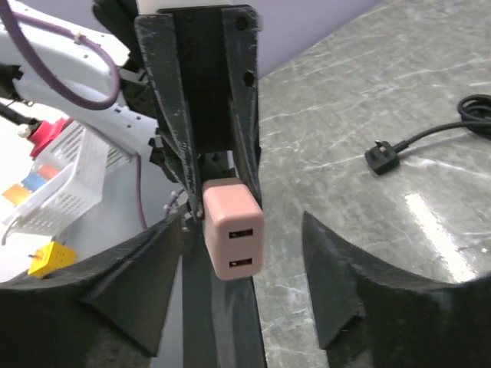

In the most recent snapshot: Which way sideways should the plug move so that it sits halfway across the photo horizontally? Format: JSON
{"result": "left"}
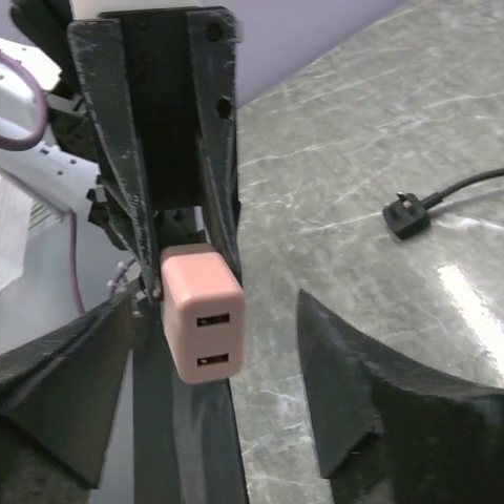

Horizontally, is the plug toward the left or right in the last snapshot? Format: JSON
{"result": "right"}
